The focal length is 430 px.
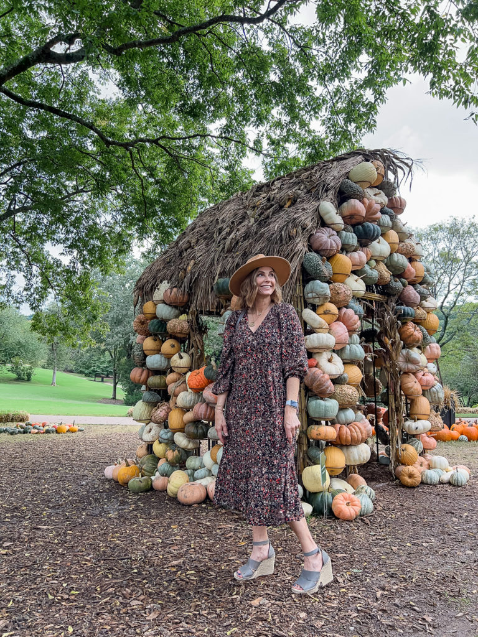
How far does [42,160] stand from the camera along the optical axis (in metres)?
8.24

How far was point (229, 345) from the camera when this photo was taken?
3043 millimetres

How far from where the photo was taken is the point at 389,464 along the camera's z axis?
20.1 ft

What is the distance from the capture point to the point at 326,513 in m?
4.08

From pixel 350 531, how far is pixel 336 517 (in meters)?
0.29

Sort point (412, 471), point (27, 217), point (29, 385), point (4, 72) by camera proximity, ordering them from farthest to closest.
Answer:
point (29, 385) → point (27, 217) → point (4, 72) → point (412, 471)

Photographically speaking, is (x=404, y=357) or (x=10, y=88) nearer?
(x=404, y=357)

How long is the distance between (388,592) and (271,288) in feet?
6.75

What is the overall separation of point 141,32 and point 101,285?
1981 cm

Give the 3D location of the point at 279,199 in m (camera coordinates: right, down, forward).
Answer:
(0.50, -1.47, 5.35)

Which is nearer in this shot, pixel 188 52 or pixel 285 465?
pixel 285 465

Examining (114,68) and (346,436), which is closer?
(346,436)

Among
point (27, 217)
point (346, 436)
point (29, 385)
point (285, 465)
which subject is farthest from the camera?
point (29, 385)

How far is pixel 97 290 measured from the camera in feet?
41.8

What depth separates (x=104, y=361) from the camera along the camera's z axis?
4225 cm

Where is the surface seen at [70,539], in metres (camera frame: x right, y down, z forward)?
(-1.45, 1.90, 3.72)

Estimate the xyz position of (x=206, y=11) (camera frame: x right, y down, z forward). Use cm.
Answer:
(-62, -586, 827)

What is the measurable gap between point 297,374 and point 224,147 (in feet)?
29.1

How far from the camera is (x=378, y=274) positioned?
533 cm

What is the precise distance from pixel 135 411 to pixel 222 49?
7.08m

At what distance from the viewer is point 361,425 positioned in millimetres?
4516

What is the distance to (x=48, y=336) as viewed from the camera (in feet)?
39.2

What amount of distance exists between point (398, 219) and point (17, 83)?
763 cm
